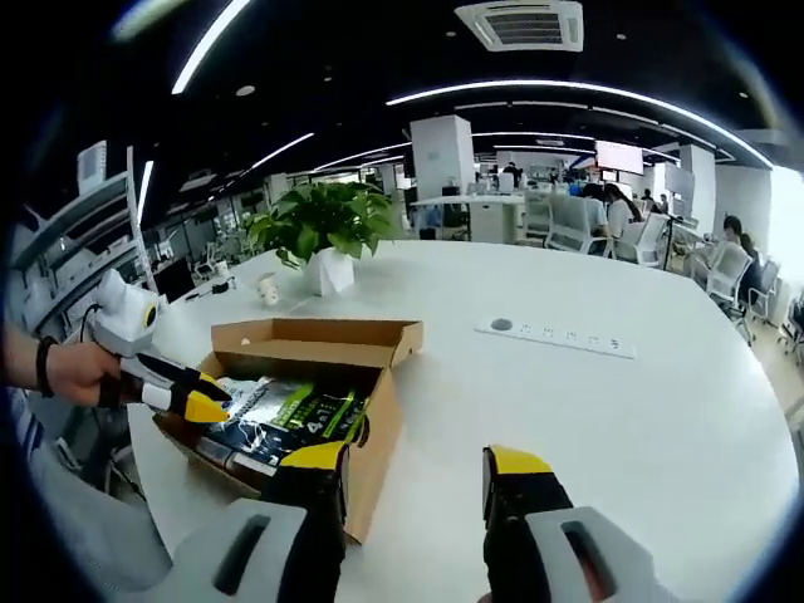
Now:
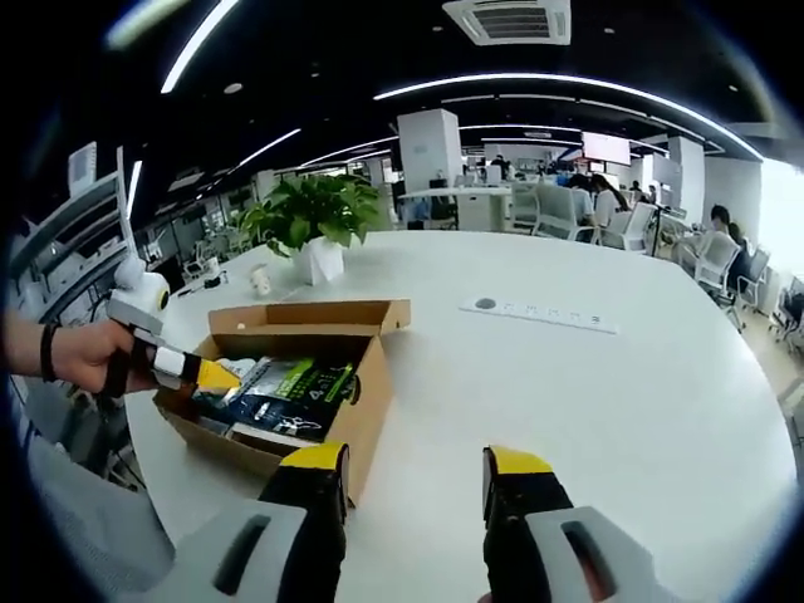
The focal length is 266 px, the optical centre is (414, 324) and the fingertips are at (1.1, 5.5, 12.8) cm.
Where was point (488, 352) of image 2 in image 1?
[502, 379]
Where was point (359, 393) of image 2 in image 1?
[368, 434]
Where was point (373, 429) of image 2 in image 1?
[381, 464]
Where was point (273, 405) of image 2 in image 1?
[269, 435]
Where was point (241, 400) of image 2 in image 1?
[238, 425]
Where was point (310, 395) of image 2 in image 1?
[308, 428]
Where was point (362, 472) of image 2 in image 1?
[367, 508]
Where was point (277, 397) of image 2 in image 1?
[274, 426]
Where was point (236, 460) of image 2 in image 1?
[234, 487]
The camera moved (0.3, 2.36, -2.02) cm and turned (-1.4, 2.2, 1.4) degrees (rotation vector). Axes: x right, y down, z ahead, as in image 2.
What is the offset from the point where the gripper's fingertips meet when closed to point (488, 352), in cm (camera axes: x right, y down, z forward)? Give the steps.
Match in image 1: (502, 379)
Lens distortion: too large to triangulate
Estimated depth: about 36.7 cm
Right of the camera: about 10.4 cm
Down from the camera: about 4.0 cm
From the fingertips = (right, down, depth) - fingertips = (10.4, 4.0, 36.7) - (1.1, 5.5, 12.8) = (9.3, -1.5, 23.9) cm
Between the fingers? no
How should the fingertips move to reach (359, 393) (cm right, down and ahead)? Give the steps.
Match in image 1: (368, 434)
Lens distortion: too large to triangulate
Estimated depth: about 22.1 cm
Right of the camera: about -4.7 cm
Down from the camera: about 6.0 cm
From the fingertips = (right, down, depth) - fingertips = (-4.7, 6.0, 22.1) - (1.1, 5.5, 12.8) = (-5.8, 0.5, 9.3) cm
Between the fingers? no
